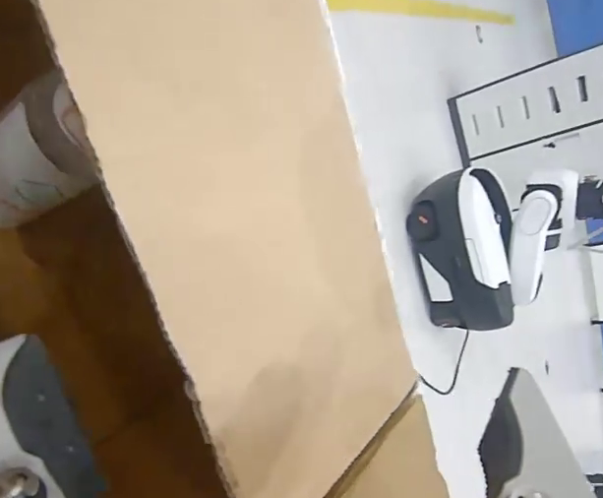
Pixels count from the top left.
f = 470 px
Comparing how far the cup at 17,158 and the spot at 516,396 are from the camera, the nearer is the spot at 516,396.
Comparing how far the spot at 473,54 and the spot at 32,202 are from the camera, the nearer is the spot at 32,202.
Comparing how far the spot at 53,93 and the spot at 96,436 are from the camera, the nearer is the spot at 53,93.
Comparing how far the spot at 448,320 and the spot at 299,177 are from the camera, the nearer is the spot at 299,177.
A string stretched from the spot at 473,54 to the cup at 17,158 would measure 3528 mm.
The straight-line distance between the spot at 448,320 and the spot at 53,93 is 2152 mm.
